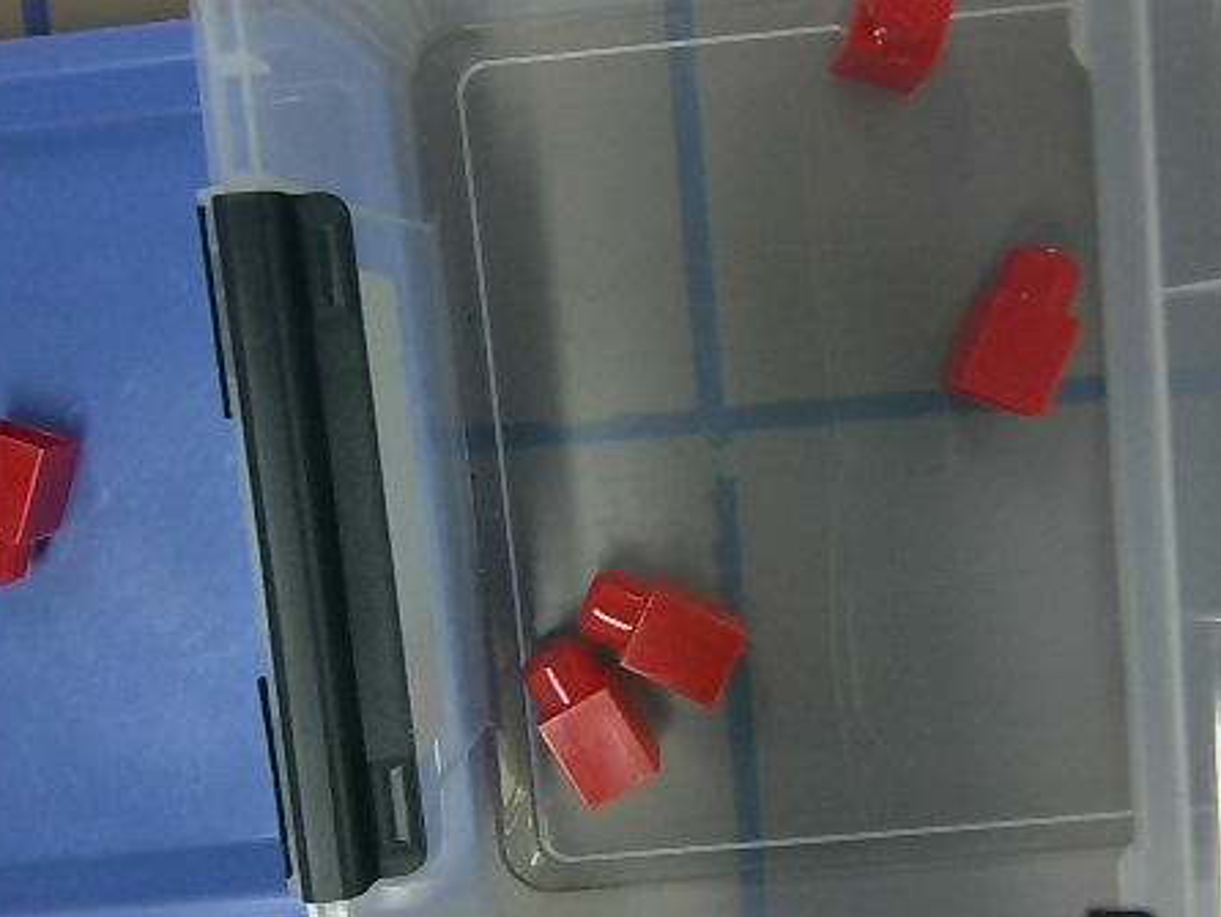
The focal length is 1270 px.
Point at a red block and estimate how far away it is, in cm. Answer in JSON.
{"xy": [1022, 329], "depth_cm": 42.9}
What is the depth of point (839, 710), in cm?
48.0
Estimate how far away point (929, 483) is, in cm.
47.0
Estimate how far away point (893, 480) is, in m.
0.470
